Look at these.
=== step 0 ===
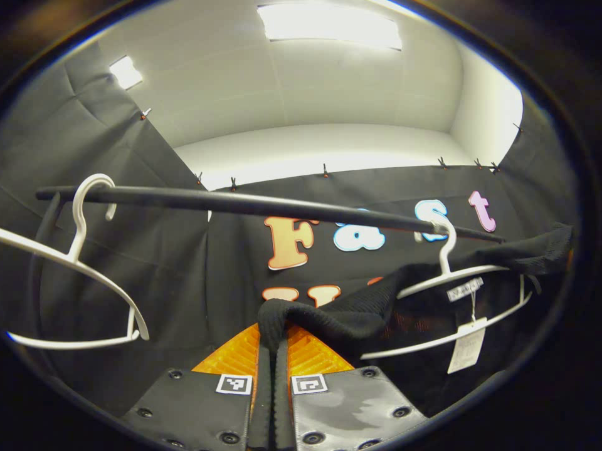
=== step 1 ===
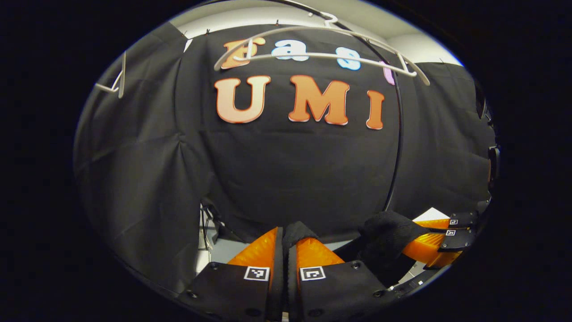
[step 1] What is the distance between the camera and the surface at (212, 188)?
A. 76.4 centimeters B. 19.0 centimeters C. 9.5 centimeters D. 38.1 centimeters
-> A
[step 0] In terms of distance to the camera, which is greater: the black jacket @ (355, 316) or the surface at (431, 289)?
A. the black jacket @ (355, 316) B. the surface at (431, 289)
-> B
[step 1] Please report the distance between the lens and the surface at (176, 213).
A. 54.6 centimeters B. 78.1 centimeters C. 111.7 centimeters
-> A
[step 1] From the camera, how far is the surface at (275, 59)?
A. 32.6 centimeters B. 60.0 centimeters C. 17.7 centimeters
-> B
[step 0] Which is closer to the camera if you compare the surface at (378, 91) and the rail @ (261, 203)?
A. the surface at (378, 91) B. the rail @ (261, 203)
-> B
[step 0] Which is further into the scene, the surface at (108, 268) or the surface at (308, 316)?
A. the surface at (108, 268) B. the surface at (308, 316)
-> A
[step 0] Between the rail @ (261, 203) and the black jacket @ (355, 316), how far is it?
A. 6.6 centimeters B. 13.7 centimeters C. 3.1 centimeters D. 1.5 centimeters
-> B
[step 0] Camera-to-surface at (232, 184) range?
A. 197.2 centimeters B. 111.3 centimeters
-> B
